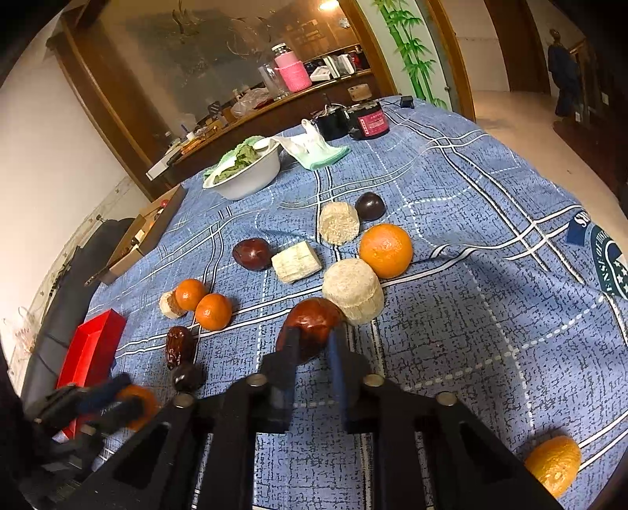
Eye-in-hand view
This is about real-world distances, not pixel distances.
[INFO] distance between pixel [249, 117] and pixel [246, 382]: 87.3 cm.
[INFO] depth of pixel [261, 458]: 11.1 cm.
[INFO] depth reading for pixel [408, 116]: 32.2 cm.
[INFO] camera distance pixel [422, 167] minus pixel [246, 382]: 12.5 cm.
